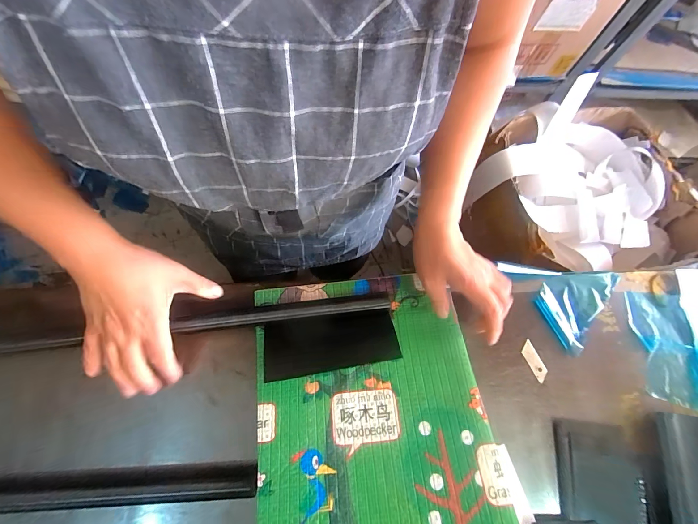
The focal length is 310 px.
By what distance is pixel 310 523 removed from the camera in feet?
0.960

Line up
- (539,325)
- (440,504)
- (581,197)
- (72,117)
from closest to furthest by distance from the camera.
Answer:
(72,117) → (440,504) → (539,325) → (581,197)

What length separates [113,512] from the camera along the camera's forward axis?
0.319 metres

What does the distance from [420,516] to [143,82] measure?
40.3cm

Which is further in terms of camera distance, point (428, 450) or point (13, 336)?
point (13, 336)

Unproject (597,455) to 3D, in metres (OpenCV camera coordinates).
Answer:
(0.288, 0.224, 0.359)

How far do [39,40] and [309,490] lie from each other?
378 mm

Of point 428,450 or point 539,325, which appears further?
point 539,325

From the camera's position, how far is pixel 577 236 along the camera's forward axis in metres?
0.812

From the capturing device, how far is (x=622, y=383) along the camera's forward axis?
401 millimetres

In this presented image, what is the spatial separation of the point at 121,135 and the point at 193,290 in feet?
0.655

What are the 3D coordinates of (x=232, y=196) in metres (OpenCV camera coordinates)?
(-0.090, -0.051, 0.240)

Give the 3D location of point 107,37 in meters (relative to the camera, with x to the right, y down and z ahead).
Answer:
(-0.110, -0.102, 0.140)

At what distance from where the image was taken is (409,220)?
1323 millimetres

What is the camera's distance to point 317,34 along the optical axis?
153 millimetres

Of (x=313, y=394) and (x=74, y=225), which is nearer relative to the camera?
(x=74, y=225)

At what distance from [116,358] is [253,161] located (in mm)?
261

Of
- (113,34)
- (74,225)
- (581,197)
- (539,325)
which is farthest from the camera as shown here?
(581,197)

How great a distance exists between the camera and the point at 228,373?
0.367m

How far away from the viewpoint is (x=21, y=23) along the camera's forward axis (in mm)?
134

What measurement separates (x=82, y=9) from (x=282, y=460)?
0.362 metres

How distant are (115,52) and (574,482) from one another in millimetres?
546

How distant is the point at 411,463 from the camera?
1.049 ft
